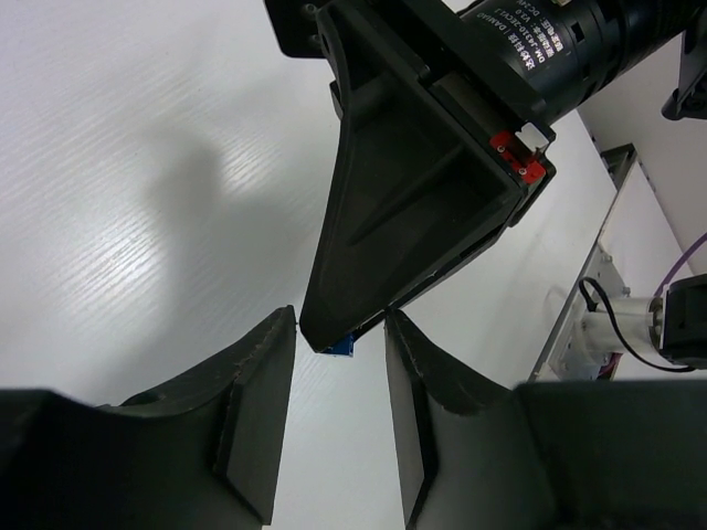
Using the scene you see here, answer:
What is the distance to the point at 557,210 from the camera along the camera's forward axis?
1.769 feet

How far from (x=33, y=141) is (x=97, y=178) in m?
0.035

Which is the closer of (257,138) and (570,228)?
(257,138)

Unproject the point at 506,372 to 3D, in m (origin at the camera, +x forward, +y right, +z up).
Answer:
(0.449, 0.155, -0.111)

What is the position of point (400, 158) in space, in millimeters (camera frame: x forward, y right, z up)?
(153, 15, 38)

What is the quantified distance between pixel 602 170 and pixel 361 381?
503 millimetres

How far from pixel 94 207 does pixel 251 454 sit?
0.223 meters

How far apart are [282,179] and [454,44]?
0.203m

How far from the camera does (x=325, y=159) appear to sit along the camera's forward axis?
34.9cm

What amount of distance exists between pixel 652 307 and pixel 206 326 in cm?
46.4

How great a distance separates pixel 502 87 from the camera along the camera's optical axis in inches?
5.41

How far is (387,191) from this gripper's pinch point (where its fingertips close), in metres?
0.047

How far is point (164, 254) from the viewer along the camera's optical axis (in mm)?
271

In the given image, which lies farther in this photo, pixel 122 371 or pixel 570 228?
pixel 570 228

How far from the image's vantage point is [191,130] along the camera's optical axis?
0.289 metres

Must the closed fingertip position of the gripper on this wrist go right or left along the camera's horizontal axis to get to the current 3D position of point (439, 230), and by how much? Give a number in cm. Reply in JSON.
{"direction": "right", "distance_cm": 3.4}

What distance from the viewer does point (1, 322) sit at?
0.222m

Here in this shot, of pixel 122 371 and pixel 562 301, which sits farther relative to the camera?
pixel 562 301

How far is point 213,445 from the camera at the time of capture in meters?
0.067

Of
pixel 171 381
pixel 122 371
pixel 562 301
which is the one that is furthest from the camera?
pixel 562 301

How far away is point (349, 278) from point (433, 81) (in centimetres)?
7.4

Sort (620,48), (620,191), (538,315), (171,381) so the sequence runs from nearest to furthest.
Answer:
(171,381) < (620,48) < (538,315) < (620,191)

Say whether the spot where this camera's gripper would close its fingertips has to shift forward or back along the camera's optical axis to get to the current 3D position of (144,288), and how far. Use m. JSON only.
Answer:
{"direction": "forward", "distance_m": 0.113}

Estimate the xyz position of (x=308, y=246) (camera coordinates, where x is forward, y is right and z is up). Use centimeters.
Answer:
(33.2, -3.7, 1.4)

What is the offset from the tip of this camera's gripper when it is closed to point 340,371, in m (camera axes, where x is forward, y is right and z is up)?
(0.186, -0.006, -0.064)

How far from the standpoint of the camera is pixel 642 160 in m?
0.667

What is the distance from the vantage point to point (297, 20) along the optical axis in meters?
0.209
